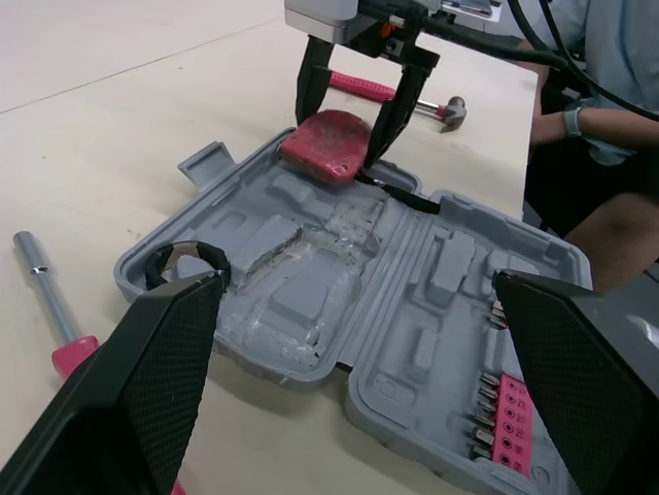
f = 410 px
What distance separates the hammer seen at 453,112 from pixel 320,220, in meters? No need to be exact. 0.27 m.
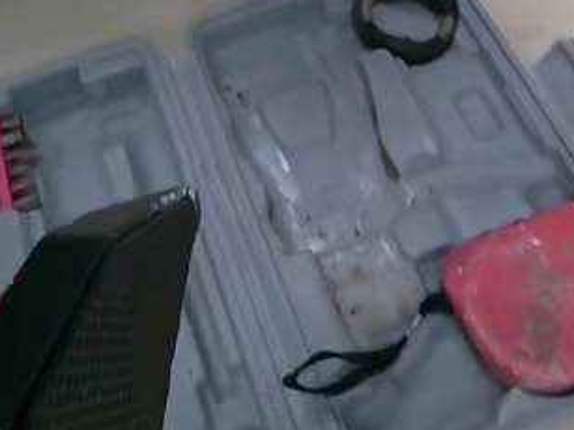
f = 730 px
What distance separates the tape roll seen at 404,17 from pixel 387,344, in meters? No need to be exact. 0.14 m.
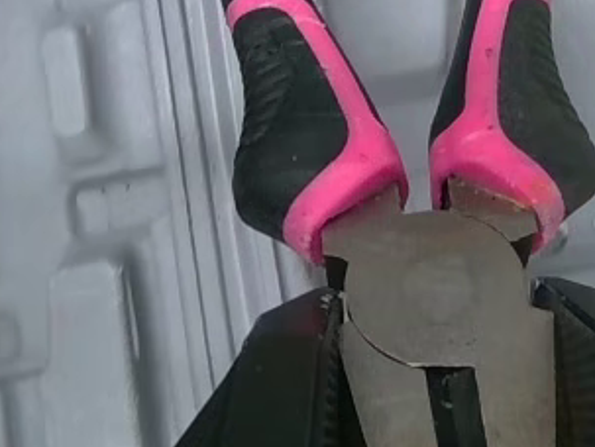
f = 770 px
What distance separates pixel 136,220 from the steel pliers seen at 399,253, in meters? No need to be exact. 0.09 m.
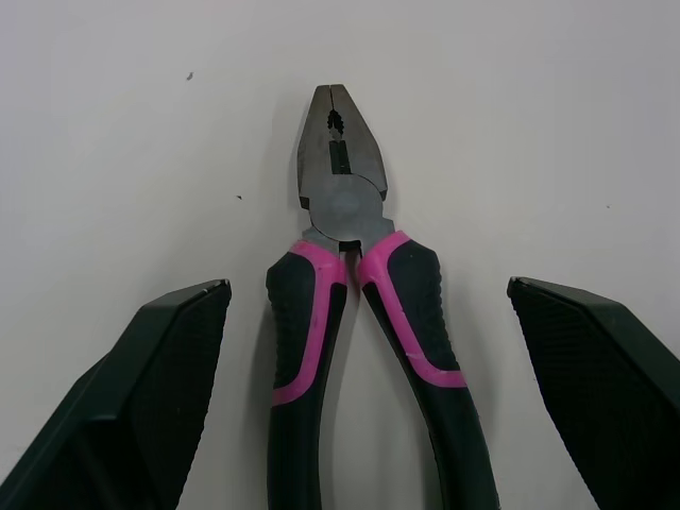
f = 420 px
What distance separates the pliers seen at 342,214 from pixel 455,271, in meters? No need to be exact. 0.04 m.
